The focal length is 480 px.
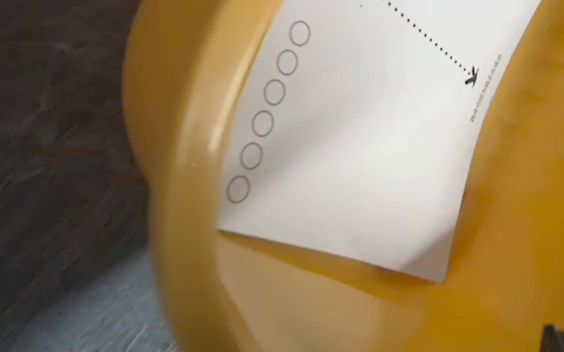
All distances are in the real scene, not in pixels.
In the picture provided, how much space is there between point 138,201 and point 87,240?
0.038ft

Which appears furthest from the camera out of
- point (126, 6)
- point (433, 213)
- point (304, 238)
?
point (433, 213)

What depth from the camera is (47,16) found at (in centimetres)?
10.0

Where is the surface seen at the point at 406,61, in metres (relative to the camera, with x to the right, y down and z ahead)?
(0.038, -0.033, 0.142)

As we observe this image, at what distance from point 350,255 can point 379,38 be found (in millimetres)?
63

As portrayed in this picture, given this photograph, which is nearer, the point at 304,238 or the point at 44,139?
the point at 44,139

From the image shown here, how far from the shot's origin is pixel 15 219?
112mm

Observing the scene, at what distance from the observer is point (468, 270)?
0.168 m

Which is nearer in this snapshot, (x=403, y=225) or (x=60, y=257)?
(x=60, y=257)

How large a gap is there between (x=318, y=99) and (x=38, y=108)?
0.196ft

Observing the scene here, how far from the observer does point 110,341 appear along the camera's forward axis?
13.2 cm

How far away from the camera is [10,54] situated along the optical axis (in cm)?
10.0

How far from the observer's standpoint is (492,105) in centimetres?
16.9

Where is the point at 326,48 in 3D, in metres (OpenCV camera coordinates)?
(0.012, -0.032, 0.126)

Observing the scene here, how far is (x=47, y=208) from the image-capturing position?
0.114 meters

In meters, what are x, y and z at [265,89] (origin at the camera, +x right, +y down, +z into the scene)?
(-0.003, -0.021, 0.123)

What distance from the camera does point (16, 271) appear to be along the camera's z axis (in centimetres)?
11.6

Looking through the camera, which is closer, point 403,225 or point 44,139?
point 44,139

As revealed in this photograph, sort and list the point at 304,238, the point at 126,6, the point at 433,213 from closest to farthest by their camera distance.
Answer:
the point at 126,6 < the point at 304,238 < the point at 433,213

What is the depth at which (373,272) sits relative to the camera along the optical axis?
0.159m

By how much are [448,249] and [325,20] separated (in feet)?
0.315

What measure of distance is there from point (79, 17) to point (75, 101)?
0.051ft

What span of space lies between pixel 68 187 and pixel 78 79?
0.021 m
